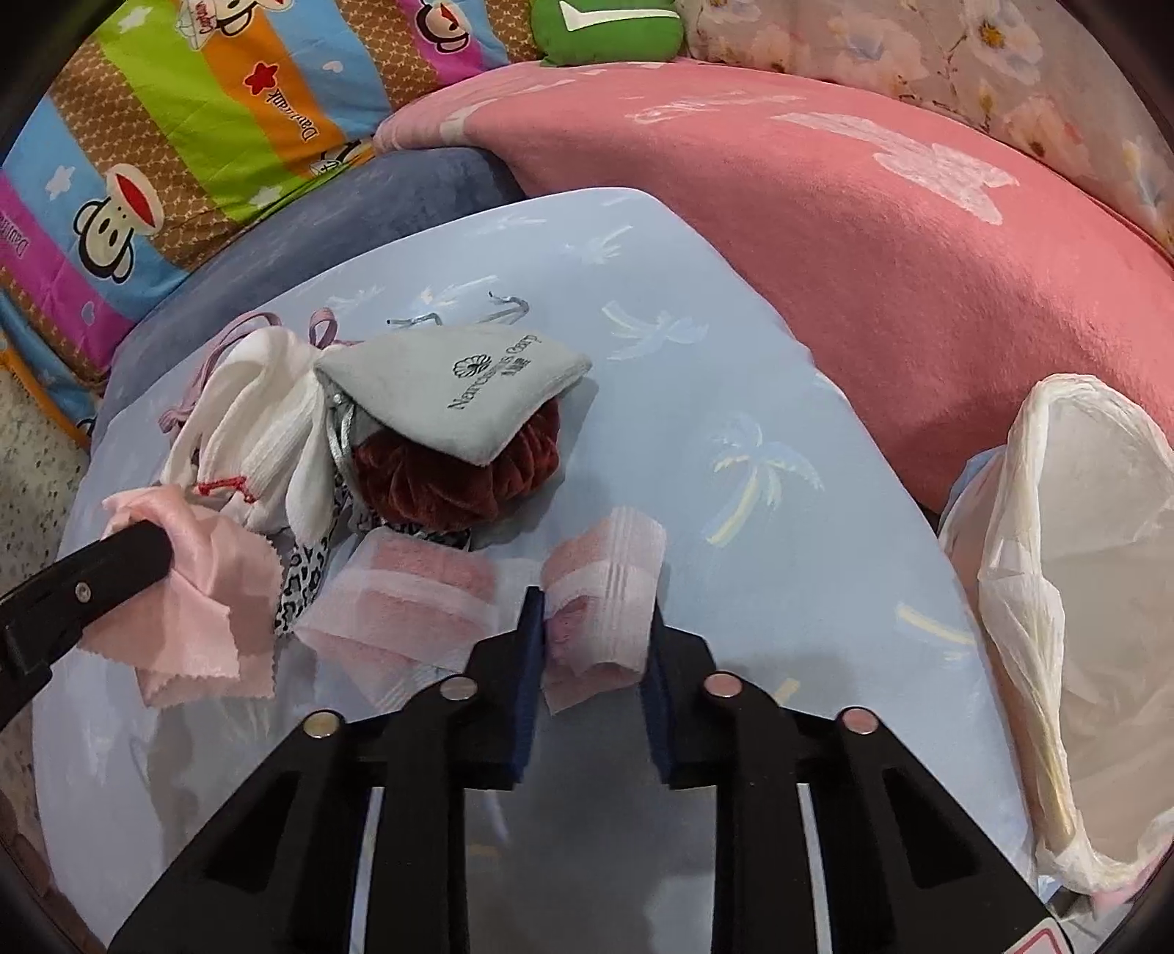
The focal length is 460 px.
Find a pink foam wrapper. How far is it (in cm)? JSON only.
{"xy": [601, 577], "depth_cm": 10.3}
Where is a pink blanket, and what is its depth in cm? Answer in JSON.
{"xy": [939, 269], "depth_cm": 19.0}
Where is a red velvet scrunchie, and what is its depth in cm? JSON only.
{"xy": [409, 481], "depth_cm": 12.2}
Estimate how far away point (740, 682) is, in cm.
7.9
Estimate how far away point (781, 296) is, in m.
0.306
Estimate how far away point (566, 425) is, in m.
0.166
